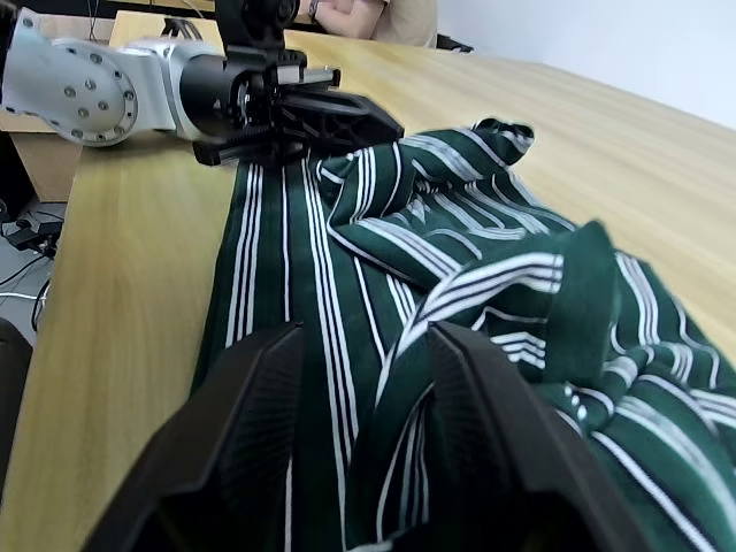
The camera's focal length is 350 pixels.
Point (481, 327) sits 13.8 cm from the camera.
Point (625, 481) sits 10.8 cm from the camera.
Point (455, 131) sits 22.7 cm from the camera.
Point (171, 56) sits 22.2 cm from the camera.
Point (168, 85) sits 22.9 cm from the camera.
Point (596, 182) sits 34.4 cm from the camera.
